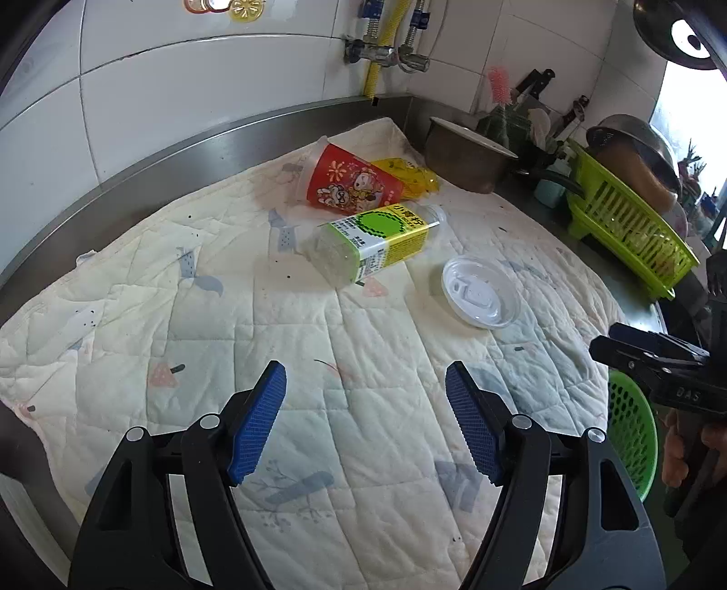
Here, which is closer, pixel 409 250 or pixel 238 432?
pixel 238 432

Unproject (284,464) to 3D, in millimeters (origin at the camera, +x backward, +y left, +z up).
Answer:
(-157, 55, -115)

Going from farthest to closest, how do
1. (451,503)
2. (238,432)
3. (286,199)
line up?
1. (286,199)
2. (451,503)
3. (238,432)

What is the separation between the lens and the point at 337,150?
0.971 feet

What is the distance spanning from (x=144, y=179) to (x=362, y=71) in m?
0.397

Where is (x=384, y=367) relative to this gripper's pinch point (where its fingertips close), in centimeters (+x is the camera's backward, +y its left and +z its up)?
(-8.9, -1.5, -2.5)

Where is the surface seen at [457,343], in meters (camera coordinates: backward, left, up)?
(-0.246, -0.084, -0.046)

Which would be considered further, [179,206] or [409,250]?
[409,250]

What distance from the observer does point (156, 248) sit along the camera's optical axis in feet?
0.660

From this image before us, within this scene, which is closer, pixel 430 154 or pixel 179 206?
pixel 179 206

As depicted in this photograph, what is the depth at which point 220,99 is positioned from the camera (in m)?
0.212

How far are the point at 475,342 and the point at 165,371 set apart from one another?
0.904 feet

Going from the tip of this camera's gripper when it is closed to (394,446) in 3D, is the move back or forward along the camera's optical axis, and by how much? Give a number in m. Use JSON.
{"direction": "forward", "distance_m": 0.048}

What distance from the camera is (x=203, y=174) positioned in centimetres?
22.9

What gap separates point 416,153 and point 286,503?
23.94 inches

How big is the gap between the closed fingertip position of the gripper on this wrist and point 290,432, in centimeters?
9.2

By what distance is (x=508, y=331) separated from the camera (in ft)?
0.873

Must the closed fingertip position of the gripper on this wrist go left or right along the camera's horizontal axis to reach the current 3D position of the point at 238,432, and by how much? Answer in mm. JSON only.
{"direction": "left", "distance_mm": 37}

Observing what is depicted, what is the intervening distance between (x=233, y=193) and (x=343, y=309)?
0.181 metres

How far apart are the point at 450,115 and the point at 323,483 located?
68.8cm

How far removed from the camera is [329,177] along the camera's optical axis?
0.959 feet

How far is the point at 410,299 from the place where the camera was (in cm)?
27.0

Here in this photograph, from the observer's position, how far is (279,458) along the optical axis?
0.159 metres

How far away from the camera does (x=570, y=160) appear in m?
0.466

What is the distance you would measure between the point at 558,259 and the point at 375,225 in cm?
31.9

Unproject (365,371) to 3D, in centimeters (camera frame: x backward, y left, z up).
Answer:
(-21.5, 0.0, -6.1)

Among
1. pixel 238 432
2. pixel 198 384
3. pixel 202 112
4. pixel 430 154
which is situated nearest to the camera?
pixel 238 432
